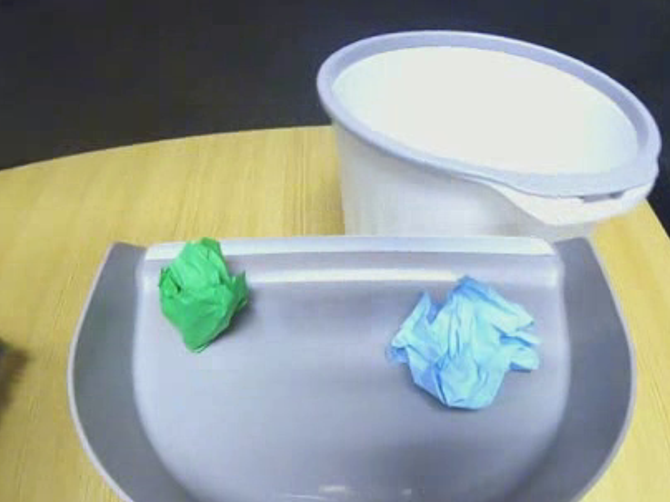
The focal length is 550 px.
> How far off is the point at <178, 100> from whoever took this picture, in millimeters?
543
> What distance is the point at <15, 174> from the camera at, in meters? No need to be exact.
0.56
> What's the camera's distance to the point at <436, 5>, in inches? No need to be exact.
18
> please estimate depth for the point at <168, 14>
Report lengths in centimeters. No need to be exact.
46
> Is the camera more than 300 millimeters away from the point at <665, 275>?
yes
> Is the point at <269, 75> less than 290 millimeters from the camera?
no
